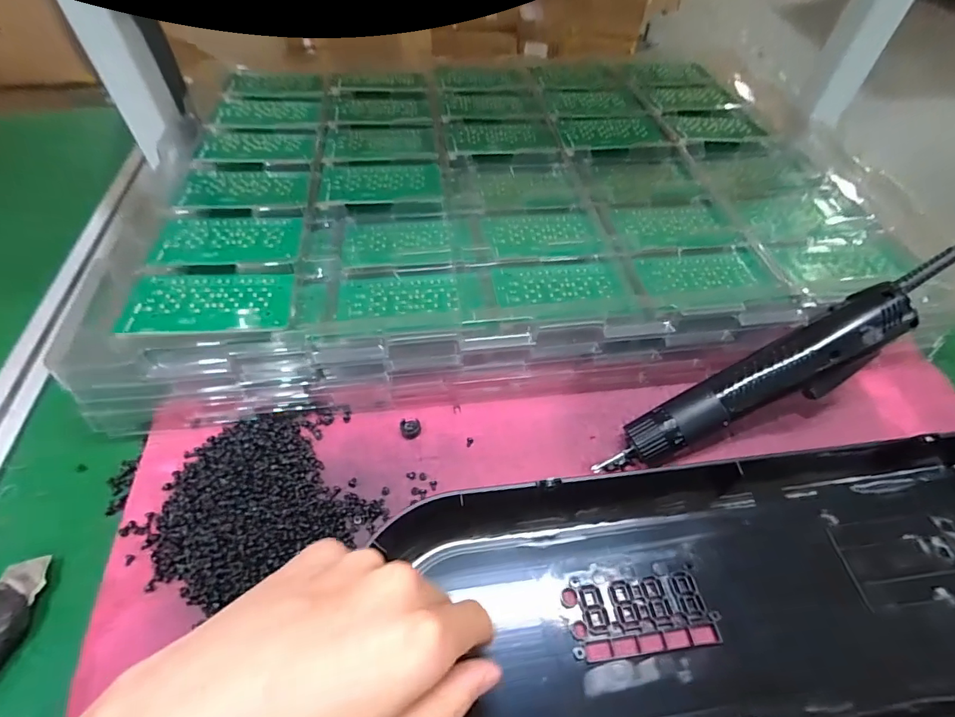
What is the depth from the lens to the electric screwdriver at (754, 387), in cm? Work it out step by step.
Edge pixels: (599, 472), (909, 296)
Physical size across the view ≈ 24.1 cm
Apparent size = √((909 - 599)² + (472 - 296)²) = 356 px
Focal length ≈ 480 px
Depth = focal length × physical size / apparent size = 480 × 24.1 / 356 = 32.5 cm
